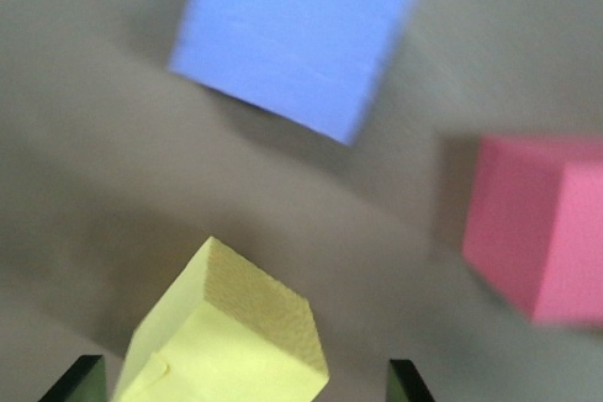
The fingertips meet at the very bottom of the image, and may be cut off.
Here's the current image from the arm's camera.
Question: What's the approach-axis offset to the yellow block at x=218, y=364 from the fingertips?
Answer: 0.008 m

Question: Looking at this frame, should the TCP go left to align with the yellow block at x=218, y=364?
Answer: Yes

